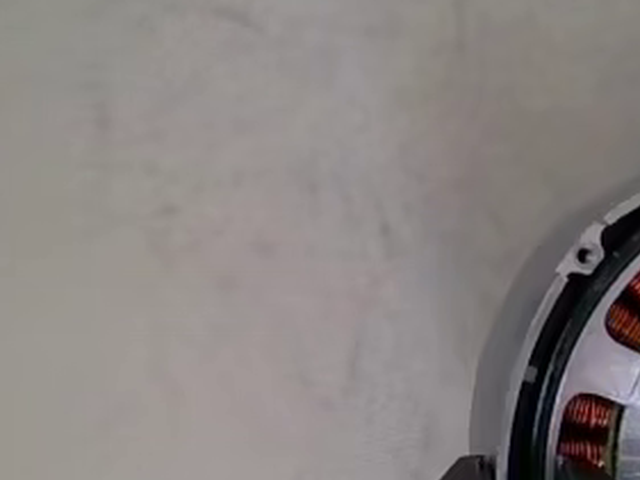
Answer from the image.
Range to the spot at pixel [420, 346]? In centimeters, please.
16.6 centimeters
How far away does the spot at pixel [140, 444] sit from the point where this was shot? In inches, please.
6.7 inches
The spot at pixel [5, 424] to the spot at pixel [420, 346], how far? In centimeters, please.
8.1 centimeters
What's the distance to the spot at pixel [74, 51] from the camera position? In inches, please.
7.5 inches
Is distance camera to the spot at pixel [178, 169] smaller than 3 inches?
No
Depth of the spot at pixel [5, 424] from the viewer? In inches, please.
6.9 inches
